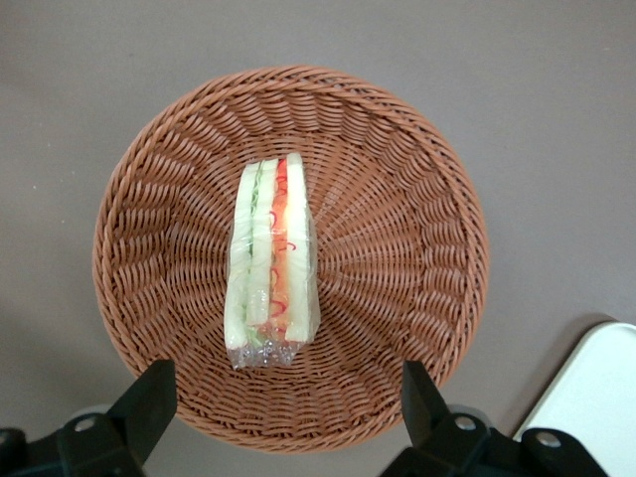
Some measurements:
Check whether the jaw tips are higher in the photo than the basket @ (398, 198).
No.

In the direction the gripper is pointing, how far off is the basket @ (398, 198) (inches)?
Approximately 6.6 inches.

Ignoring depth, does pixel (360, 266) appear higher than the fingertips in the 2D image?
Yes.

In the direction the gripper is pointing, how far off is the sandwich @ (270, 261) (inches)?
Approximately 3.0 inches.

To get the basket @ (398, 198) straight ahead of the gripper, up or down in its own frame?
To aim directly at the basket @ (398, 198), the end effector must shift, in its own frame, up.

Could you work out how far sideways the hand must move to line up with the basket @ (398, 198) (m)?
I'd say 0.078 meters to the right.

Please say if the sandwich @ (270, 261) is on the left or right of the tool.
That's left.

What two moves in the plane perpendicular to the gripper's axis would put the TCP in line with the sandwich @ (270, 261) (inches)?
Shift 0.7 inches to the left and 1.1 inches up.

